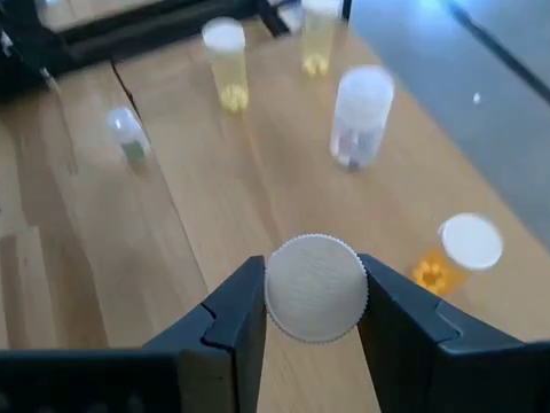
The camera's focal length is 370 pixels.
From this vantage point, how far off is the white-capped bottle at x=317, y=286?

Roughly 8.9 centimeters from the viewpoint.

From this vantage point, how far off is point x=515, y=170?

Roughly 139.1 centimeters from the viewpoint.

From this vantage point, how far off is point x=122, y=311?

Roughly 36.3 centimeters from the viewpoint.

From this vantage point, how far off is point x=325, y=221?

Roughly 24.4 centimeters from the viewpoint.

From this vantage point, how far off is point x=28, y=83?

Roughly 49.2 centimeters from the viewpoint.

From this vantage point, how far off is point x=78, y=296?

Roughly 37.1 centimeters from the viewpoint.

